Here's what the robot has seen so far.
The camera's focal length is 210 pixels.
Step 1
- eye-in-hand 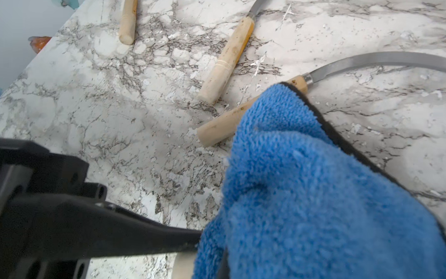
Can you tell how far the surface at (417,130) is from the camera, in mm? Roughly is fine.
169 mm
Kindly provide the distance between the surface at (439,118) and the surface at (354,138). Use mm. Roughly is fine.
72 mm
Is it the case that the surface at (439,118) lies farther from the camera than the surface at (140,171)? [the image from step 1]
No
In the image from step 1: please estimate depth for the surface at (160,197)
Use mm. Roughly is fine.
247 mm
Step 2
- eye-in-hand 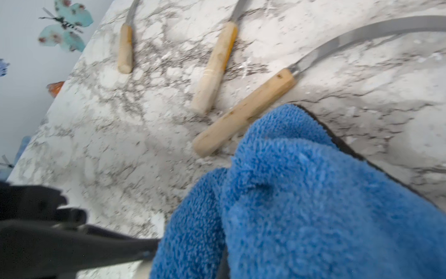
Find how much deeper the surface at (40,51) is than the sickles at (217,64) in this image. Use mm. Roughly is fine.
290 mm
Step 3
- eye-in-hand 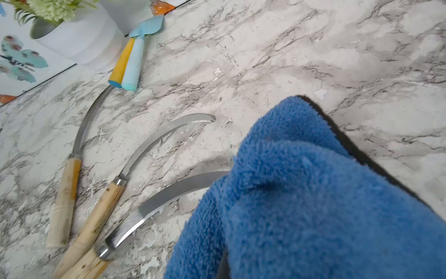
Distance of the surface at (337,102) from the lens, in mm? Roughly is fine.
233 mm
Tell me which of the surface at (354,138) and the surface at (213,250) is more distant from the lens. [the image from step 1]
The surface at (354,138)
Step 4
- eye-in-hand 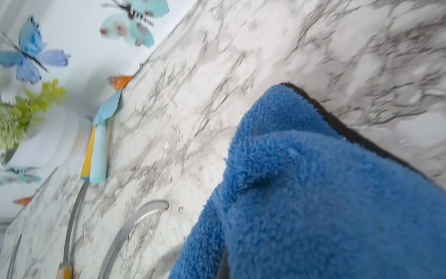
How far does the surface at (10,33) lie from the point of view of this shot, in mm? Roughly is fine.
388 mm
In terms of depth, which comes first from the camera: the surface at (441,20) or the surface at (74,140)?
The surface at (441,20)
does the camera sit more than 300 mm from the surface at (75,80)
Yes
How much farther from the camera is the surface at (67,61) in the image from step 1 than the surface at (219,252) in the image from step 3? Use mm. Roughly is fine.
354 mm
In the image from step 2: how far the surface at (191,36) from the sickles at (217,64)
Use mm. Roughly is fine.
118 mm
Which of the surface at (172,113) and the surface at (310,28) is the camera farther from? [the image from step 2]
The surface at (172,113)
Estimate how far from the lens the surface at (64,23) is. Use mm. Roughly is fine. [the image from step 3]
355 mm
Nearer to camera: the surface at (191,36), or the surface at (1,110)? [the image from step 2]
The surface at (191,36)
